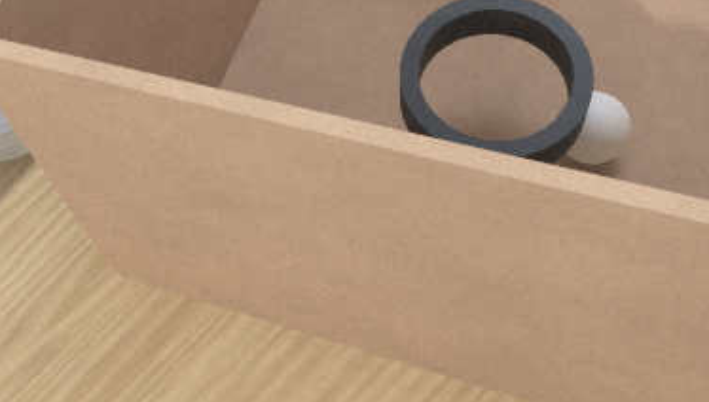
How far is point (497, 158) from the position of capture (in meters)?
0.44

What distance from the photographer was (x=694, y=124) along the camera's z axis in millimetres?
682

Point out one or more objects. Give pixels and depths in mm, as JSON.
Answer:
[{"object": "ball", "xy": [601, 129], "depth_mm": 650}]

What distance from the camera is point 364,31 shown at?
74.5 cm

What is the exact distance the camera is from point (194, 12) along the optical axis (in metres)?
0.69
